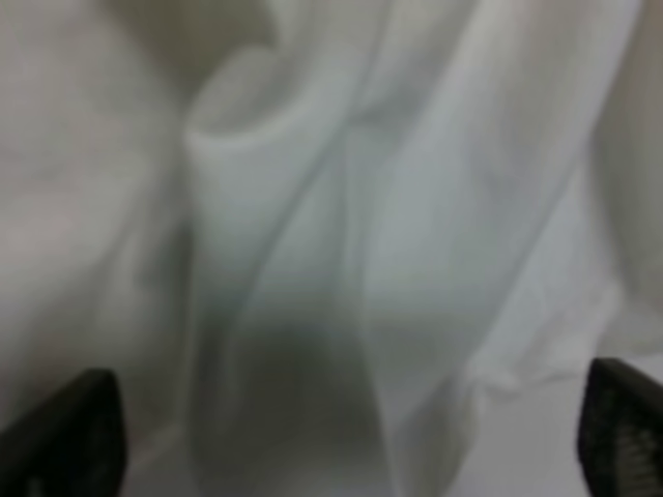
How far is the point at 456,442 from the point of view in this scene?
0.164 m

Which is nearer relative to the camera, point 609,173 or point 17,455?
point 17,455

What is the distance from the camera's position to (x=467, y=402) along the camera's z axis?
0.528 ft

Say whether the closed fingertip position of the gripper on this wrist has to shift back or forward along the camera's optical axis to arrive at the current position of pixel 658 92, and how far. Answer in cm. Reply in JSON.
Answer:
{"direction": "forward", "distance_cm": 2.5}

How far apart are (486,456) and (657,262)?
68 millimetres

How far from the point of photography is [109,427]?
110mm

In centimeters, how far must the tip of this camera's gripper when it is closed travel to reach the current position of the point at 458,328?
4.4

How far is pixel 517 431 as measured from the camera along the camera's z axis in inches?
6.66

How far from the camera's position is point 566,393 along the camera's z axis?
0.171 metres

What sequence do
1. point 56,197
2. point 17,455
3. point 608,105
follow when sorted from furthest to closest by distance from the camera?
point 608,105 → point 56,197 → point 17,455

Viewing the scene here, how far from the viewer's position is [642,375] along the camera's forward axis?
109mm

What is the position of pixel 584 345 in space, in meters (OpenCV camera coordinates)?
(0.068, 0.025, 0.167)

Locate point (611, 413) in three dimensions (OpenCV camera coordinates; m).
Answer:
(0.048, 0.028, 0.108)

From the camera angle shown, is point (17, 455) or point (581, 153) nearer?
point (17, 455)

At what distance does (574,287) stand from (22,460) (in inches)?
5.08

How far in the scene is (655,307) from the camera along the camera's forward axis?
0.171 meters

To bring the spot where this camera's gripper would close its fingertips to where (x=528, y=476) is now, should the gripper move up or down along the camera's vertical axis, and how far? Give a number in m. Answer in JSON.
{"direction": "down", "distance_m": 0.032}

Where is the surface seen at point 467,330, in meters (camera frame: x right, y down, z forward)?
(0.034, 0.019, 0.154)

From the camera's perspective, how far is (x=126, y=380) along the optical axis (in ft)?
0.426

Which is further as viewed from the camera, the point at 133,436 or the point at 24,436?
the point at 133,436

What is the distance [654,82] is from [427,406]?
9.3 cm

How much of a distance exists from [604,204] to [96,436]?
12.3 cm

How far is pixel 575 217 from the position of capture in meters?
0.152

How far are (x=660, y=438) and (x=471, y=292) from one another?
0.060 metres

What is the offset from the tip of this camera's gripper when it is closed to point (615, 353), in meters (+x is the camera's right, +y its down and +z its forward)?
(0.074, -0.003, 0.053)

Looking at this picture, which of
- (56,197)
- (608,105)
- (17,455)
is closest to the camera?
(17,455)

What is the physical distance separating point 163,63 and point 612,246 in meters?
0.116
